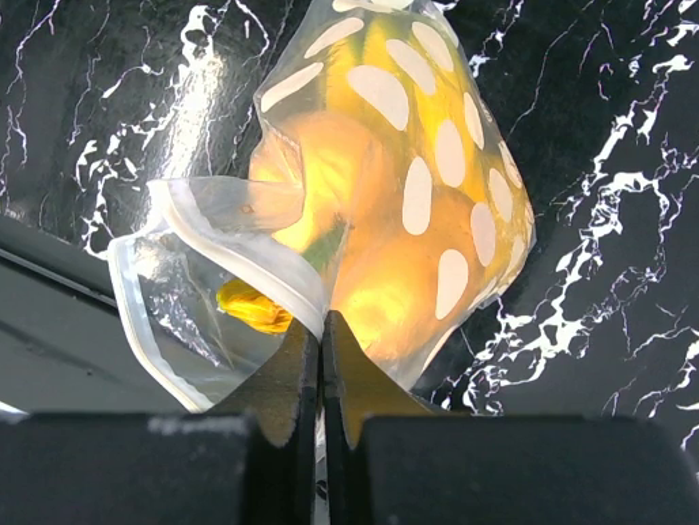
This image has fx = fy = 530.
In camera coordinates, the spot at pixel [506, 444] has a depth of 3.4 centimeters.
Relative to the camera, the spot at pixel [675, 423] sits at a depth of 41.0 centimeters.
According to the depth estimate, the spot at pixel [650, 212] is 36.9 centimeters from the camera.
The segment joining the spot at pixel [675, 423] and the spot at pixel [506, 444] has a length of 45.6 centimeters.
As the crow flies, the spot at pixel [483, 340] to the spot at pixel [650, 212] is 14.4 centimeters.
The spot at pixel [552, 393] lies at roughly 41.0 centimeters from the camera.
